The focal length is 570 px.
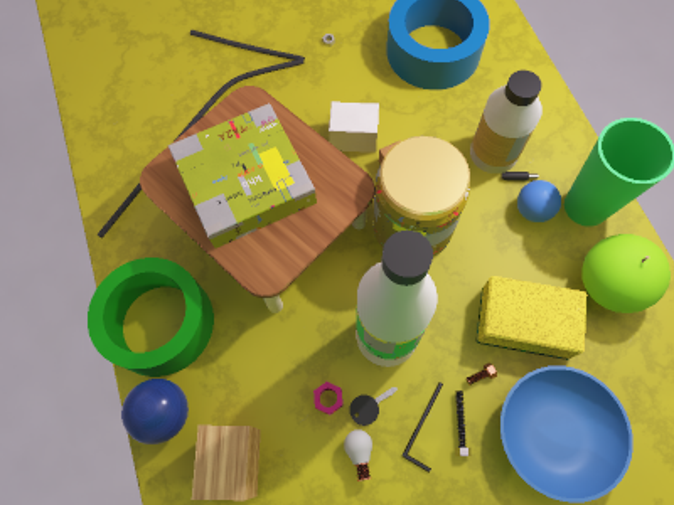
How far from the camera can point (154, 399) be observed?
48.4 cm

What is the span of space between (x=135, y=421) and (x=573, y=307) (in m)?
0.40

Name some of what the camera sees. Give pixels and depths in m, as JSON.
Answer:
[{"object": "key", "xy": [368, 408], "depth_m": 0.526}, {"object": "ball", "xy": [540, 201], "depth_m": 0.555}, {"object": "bowl", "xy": [567, 433], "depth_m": 0.513}]

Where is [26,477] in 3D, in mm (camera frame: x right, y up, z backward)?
(-731, -530, -1341)

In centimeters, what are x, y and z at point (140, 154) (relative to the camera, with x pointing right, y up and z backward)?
(-21.9, 11.0, -63.4)

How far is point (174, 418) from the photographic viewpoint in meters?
0.49

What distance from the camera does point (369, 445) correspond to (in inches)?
19.66

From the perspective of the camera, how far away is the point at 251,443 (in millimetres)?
481

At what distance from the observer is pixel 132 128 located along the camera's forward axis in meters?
0.65

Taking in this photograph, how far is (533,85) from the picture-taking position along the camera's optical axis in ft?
1.67

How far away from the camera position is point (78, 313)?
1.48 metres

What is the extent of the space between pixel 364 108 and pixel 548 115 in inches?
8.36

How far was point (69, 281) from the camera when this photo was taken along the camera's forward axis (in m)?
1.51

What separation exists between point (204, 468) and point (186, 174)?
0.25m
